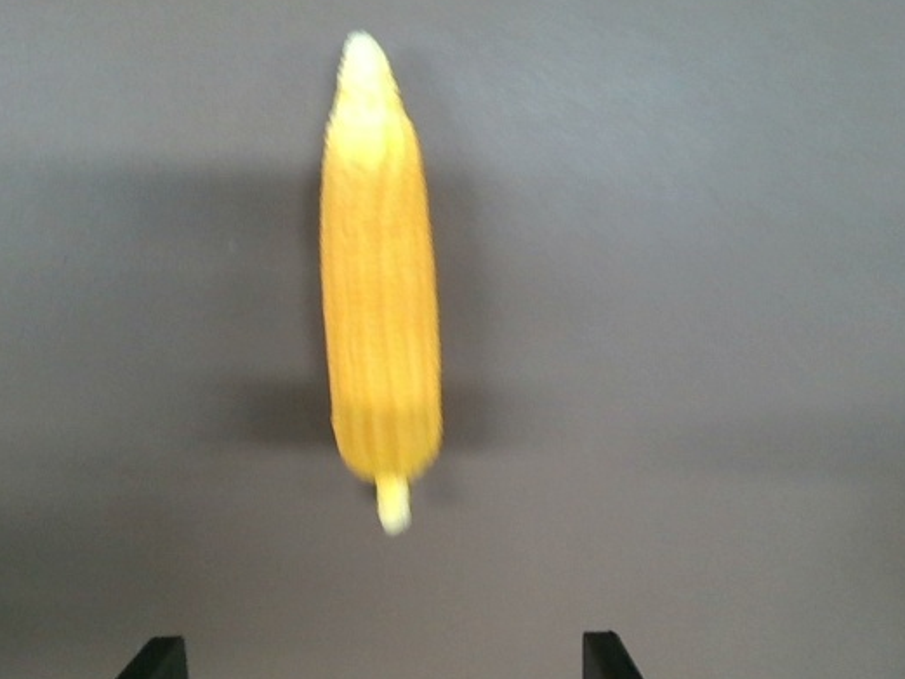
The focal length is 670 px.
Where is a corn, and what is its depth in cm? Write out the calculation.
Position in the image: (376, 228)
Edge pixels: (323, 287), (434, 279)
Size in pixels = sqrt((434 - 323)^2 + (287 - 279)^2) = 111 px
Physical size: about 4.7 cm
Depth = focal length * physical size / size in pixels = 670 * 4.7 / 111 = 28.4 cm
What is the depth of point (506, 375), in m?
0.324
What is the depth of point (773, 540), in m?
0.348
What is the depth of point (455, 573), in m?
0.362
